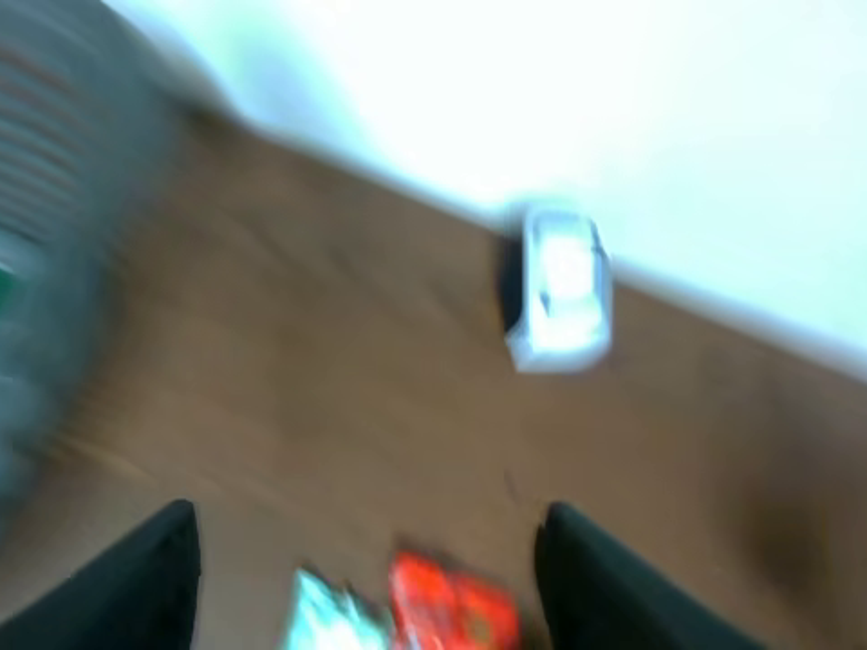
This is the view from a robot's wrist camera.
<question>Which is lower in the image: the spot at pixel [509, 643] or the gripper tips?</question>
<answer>The spot at pixel [509, 643]</answer>
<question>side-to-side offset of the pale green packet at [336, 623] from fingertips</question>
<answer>2.0 cm left</answer>
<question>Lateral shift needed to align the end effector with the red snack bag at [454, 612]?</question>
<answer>7.2 cm right</answer>
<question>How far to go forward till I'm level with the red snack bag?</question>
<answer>~24.7 cm</answer>
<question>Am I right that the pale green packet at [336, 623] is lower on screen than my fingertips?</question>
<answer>Yes</answer>
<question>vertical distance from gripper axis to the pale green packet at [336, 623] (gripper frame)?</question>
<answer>32.0 cm down</answer>
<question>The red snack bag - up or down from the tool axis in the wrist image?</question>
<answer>Down</answer>
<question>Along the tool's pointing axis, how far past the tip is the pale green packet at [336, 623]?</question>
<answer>~22.4 cm</answer>
